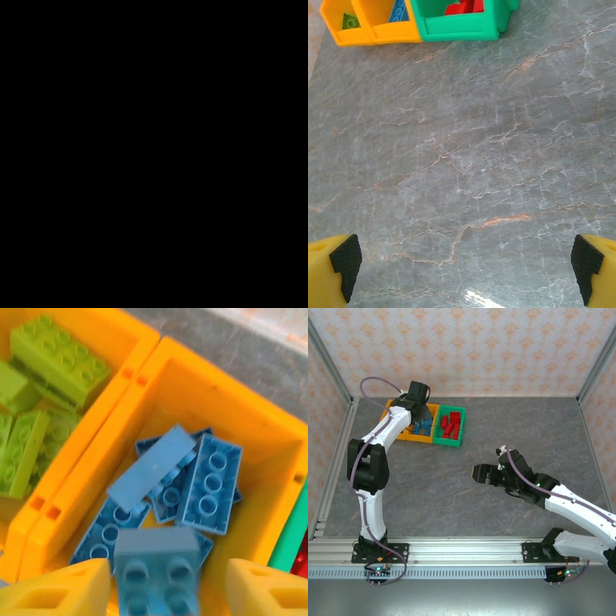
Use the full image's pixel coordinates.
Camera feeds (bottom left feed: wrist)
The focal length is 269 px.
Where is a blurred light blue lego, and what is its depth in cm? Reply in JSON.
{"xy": [158, 570], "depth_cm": 9.6}
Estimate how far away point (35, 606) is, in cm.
7.1
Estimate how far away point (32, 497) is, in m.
0.14
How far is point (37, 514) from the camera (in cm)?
13.5
